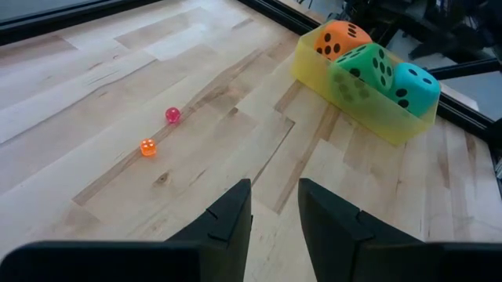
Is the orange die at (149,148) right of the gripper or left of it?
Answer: From what I can see, left.
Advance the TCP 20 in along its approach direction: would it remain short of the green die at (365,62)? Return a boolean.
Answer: false
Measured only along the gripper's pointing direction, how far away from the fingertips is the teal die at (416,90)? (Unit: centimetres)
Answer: That'd be 32.0 cm.
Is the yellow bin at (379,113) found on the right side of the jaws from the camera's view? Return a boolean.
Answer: true
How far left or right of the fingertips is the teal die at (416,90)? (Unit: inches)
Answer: Should be 10.0 in to the right.
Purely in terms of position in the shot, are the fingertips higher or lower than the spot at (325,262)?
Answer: In the shot, the fingertips appear higher than the spot at (325,262).
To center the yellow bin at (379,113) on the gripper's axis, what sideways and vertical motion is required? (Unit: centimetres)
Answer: Go 19.1 cm to the right and 3.8 cm down.
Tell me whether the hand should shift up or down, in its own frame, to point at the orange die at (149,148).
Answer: In the gripper frame, the vertical direction toward the orange die at (149,148) is down.
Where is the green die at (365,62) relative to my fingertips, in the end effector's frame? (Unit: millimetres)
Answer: The fingertips will meet the green die at (365,62) after a gripper-frame move of 163 mm to the right, 40 mm up and 318 mm forward.
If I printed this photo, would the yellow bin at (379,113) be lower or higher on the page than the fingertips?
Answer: The yellow bin at (379,113) is higher in the photo.
